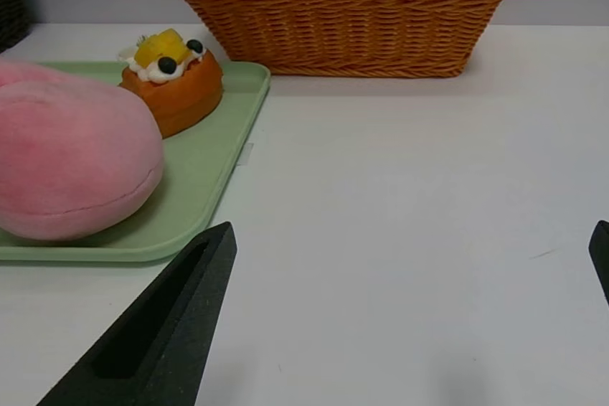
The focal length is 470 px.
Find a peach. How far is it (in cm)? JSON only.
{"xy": [44, 149], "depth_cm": 22.4}
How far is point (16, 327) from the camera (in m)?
0.225
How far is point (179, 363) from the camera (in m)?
0.090
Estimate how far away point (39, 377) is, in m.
0.205
